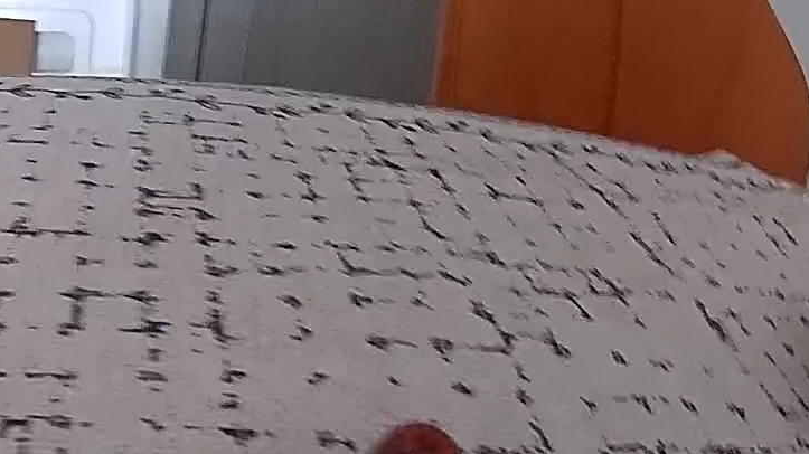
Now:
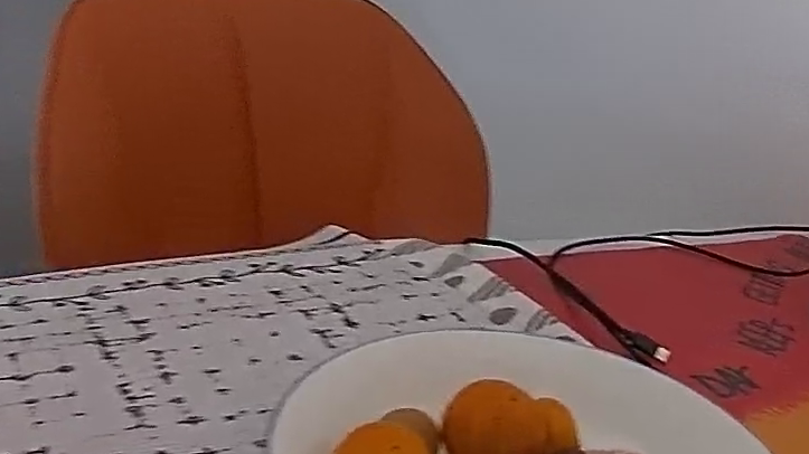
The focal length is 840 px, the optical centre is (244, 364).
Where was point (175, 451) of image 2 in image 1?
[705, 303]
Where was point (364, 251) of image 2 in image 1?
[766, 181]
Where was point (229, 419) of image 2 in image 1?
[735, 290]
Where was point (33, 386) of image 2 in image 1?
[549, 210]
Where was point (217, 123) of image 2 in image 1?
[593, 29]
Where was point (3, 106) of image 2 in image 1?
out of view
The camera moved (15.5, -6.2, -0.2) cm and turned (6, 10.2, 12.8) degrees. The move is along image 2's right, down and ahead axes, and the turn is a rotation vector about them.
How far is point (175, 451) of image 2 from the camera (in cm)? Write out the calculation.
Same point in image 1: (705, 303)
Lens distortion: too large to triangulate
Depth by eye ≈ 34.2 cm
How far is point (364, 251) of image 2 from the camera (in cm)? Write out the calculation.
Same point in image 1: (766, 181)
Lens distortion: too large to triangulate
Depth by eye ≈ 55.1 cm
